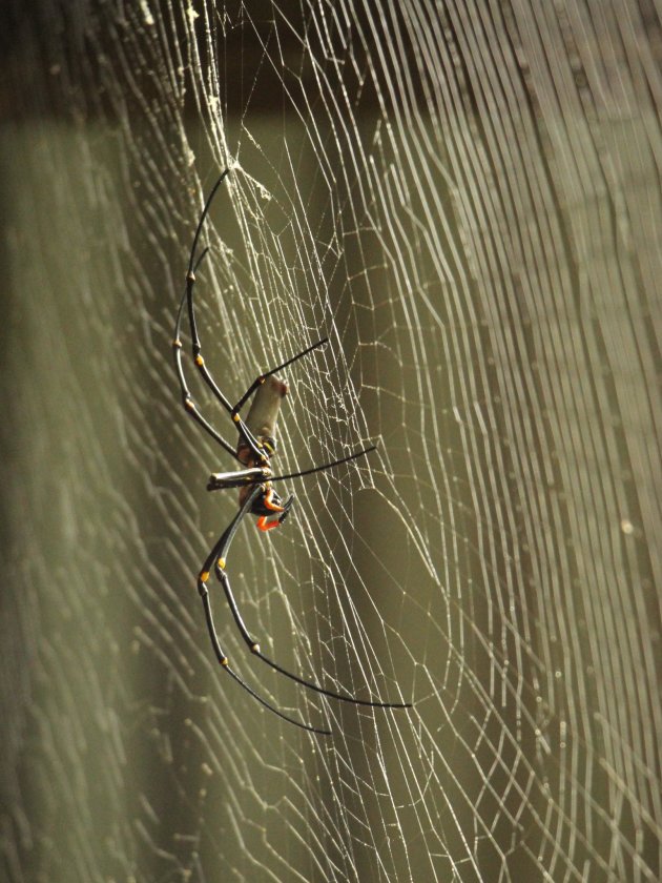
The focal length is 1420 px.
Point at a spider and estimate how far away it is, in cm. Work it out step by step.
Pixel: (248, 479)
Edge pixels: (223, 172), (294, 723)
Span in the image = √((294 - 223)² + (723 - 172)²) = 556 px
Actual span ≈ 14.5 cm
Depth = focal length · actual span / span in the image = 1420 · 14.5 / 556 = 37.0 cm
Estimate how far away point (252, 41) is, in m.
0.37
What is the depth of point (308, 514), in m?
0.39
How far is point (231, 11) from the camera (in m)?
0.36
